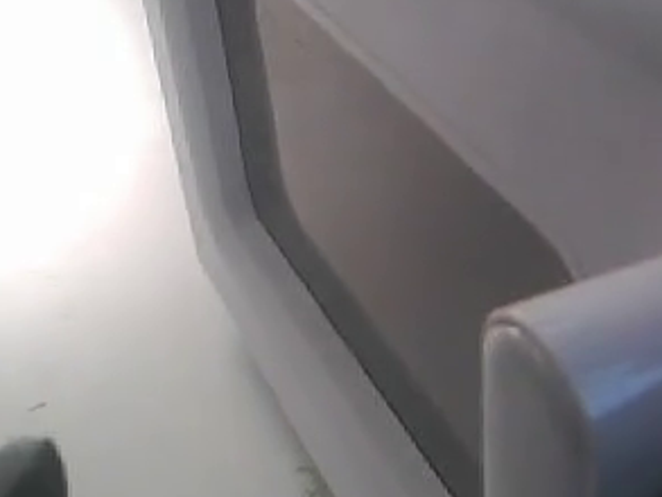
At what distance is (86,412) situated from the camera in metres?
0.41

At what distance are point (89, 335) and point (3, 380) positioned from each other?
0.122 feet

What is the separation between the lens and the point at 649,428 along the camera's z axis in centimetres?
10.6

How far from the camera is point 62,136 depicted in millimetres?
589

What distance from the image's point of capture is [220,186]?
395 mm

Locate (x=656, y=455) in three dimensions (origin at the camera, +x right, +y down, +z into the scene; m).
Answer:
(0.031, 0.020, 0.107)

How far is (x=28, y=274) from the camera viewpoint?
0.49 metres

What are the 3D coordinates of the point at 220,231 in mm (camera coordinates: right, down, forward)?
(-40, -6, 401)

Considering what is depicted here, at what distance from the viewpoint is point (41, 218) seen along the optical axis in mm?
526

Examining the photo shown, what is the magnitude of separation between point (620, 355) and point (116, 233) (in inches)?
16.61

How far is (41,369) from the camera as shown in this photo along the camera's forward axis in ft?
1.43

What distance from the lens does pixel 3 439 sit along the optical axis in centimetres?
40.7

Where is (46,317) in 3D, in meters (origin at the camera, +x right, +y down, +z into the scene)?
(-0.118, 0.029, 0.465)

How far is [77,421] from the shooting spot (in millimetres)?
410
